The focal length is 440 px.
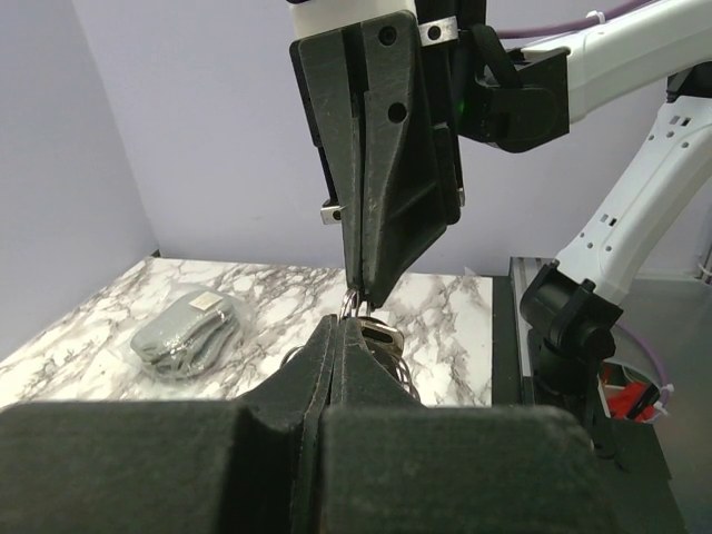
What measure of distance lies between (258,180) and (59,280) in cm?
38.3

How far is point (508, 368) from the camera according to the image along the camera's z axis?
0.555 m

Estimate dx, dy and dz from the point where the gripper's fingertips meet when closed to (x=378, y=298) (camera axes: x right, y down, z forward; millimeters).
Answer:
(14, -9, 19)

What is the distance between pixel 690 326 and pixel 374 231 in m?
0.613

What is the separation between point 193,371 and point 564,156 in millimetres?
628

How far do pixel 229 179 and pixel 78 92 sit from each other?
28.7 centimetres

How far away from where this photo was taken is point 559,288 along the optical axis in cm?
44.3

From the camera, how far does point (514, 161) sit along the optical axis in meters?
0.693

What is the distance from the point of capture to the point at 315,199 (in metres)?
0.811

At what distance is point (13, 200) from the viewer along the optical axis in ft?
2.158

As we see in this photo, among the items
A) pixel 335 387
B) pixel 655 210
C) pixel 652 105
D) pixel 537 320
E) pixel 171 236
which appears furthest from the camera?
pixel 171 236

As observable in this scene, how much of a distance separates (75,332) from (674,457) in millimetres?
823

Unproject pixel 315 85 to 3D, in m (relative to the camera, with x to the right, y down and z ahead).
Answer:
(-0.019, -0.084, 0.194)

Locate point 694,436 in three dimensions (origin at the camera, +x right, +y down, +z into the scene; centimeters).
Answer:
(34.3, 16.8, 44.0)

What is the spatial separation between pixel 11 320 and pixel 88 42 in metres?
0.494

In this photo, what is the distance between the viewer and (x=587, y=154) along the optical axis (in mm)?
662

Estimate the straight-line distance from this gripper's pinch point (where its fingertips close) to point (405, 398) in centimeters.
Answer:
7.0

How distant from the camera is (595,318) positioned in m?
0.423

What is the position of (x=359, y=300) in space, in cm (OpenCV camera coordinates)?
(0.0, 1.1, 16.6)

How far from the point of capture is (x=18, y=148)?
0.658 m

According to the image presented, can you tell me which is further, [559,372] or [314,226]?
[314,226]

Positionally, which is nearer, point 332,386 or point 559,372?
point 332,386

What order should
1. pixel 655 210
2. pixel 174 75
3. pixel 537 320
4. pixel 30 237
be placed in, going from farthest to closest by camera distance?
pixel 174 75 > pixel 30 237 > pixel 537 320 > pixel 655 210

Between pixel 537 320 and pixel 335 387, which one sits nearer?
pixel 335 387

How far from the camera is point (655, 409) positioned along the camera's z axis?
1.546 feet

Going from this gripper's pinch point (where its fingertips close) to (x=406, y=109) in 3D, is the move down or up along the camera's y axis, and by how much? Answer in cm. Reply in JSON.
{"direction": "up", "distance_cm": 8.7}

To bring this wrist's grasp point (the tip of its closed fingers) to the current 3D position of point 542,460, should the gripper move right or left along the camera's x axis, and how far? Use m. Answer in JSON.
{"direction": "right", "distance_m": 0.019}
